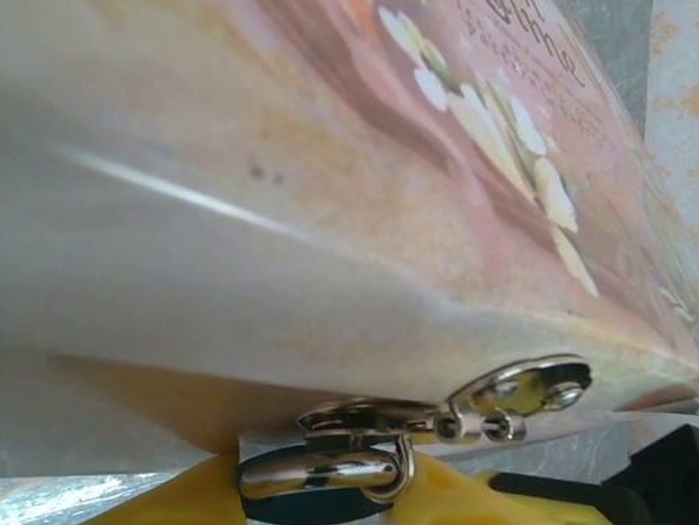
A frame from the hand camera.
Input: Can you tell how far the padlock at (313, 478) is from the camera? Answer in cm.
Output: About 6.9 cm from the camera.
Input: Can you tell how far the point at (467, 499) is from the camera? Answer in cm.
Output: About 7.4 cm from the camera.
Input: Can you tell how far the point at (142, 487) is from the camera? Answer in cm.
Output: About 18.6 cm from the camera.
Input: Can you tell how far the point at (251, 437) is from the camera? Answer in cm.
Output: About 7.9 cm from the camera.
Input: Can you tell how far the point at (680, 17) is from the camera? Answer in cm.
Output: About 57.7 cm from the camera.
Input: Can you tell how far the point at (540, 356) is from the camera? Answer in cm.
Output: About 7.6 cm from the camera.
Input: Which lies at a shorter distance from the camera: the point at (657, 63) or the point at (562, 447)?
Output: The point at (562, 447) is in front.
